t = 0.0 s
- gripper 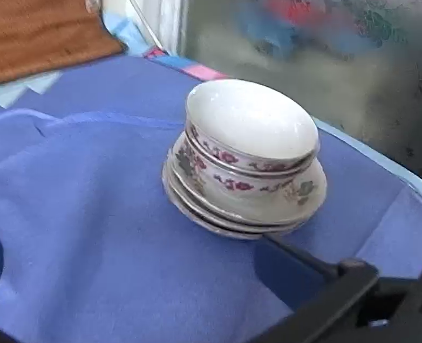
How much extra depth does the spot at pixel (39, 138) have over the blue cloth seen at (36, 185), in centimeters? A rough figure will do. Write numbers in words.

Five centimetres

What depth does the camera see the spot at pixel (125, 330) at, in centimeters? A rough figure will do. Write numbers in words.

Twenty-one centimetres

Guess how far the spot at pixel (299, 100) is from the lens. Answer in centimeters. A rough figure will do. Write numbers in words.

Sixty-three centimetres

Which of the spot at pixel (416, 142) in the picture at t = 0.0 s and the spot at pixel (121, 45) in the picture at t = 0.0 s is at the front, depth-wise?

The spot at pixel (416, 142) in the picture at t = 0.0 s

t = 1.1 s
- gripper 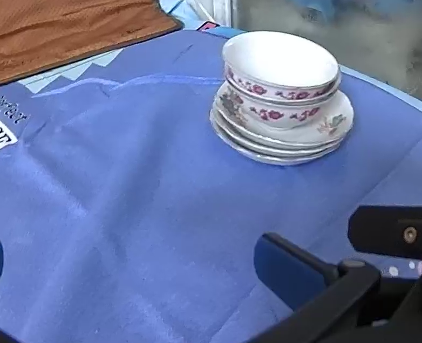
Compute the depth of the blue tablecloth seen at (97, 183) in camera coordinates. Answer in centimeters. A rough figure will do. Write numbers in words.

Thirty centimetres

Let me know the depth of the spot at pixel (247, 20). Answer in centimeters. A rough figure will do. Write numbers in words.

Seventy-four centimetres

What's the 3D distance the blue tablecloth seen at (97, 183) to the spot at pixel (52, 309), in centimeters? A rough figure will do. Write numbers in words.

Eleven centimetres

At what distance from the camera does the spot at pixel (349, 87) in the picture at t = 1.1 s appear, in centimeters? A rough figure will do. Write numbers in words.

Forty-two centimetres

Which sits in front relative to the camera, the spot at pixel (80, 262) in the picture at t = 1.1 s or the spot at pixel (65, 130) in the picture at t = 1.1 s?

The spot at pixel (80, 262) in the picture at t = 1.1 s

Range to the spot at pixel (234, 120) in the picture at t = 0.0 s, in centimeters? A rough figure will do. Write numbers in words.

Twenty-nine centimetres

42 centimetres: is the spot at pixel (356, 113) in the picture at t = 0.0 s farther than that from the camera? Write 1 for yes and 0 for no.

1

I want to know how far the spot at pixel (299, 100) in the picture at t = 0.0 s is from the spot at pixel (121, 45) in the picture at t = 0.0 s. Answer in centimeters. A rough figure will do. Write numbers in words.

Thirty centimetres

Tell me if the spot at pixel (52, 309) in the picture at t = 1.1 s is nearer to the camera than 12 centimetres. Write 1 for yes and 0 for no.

0

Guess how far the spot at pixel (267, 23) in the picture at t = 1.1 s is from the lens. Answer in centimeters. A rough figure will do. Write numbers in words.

Seventy-one centimetres

